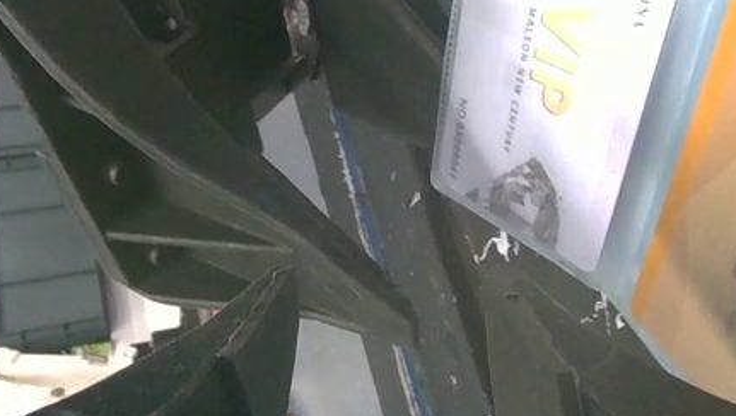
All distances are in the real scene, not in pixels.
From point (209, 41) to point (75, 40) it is 5.4 centimetres.
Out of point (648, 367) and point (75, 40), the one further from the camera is point (75, 40).
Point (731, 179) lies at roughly 13.6 centimetres from the camera.
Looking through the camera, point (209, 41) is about 19.6 centimetres away.
